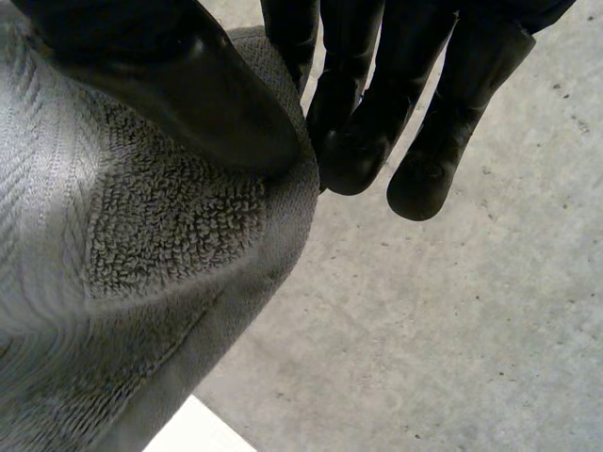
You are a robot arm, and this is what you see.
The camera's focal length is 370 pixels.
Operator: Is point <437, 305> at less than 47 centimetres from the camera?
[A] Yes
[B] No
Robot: B
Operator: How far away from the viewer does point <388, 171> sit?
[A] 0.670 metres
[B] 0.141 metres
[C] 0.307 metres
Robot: A
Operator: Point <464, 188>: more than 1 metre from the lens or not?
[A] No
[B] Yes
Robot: A
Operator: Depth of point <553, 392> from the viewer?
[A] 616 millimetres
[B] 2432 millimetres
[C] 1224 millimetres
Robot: A
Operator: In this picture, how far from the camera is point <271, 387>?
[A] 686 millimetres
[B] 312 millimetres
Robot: A
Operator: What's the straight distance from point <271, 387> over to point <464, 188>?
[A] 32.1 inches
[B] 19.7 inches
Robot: B
